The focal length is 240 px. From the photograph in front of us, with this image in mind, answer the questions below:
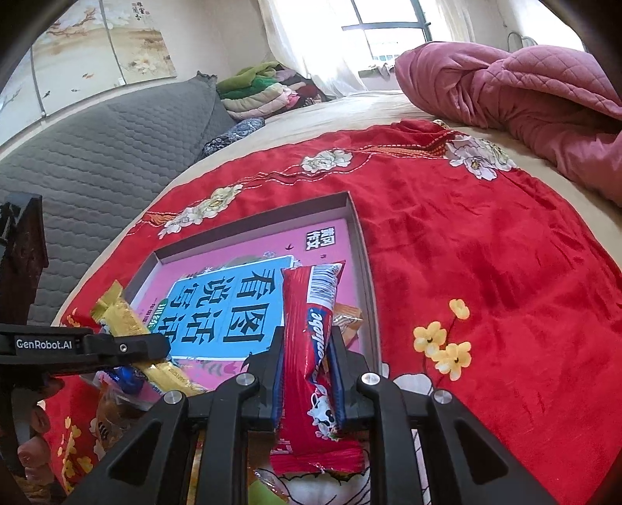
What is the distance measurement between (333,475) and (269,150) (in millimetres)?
642

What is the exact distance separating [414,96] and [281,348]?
0.741 m

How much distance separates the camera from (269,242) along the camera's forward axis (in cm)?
27.0

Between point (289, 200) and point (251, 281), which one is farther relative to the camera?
point (289, 200)

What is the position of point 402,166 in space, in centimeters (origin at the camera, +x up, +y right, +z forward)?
(14.7, 13.1, 29.3)

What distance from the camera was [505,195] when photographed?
209 mm

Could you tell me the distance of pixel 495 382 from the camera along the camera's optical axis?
0.092 meters

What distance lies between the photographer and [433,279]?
160 mm

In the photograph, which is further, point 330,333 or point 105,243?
point 105,243

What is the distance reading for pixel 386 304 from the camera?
0.532 ft

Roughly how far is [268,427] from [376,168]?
0.341 metres

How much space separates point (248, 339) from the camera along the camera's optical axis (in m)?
0.176

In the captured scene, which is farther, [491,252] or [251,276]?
[251,276]

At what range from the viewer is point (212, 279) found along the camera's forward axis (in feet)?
0.827

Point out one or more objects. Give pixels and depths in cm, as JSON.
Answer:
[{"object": "red stick", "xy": [309, 342], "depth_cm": 9.5}]

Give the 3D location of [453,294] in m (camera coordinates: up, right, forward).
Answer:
(-0.016, 0.104, 0.148)

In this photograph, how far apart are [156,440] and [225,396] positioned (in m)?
0.029

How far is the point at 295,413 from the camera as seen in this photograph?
0.270ft
